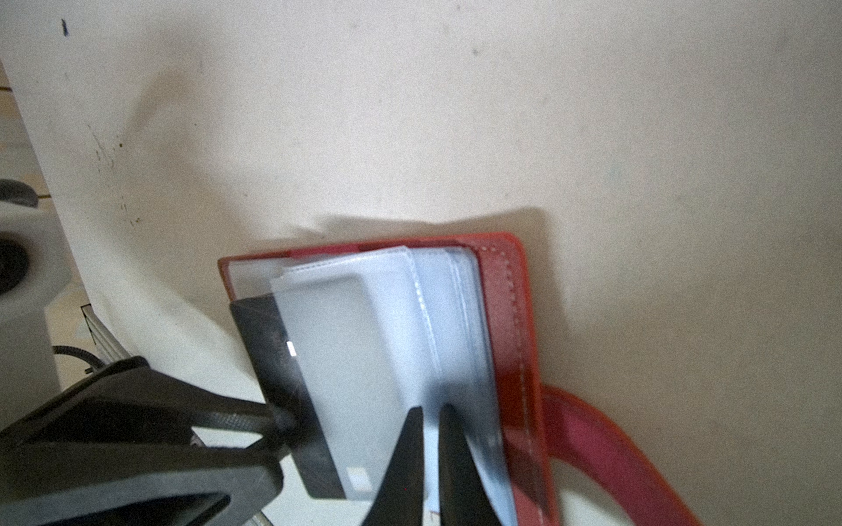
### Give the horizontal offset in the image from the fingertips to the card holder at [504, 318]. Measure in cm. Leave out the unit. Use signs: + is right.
1.9

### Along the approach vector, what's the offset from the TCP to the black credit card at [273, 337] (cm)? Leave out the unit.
3.0

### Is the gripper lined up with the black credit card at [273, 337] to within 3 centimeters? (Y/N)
N

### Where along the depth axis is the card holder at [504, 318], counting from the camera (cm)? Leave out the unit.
7.7

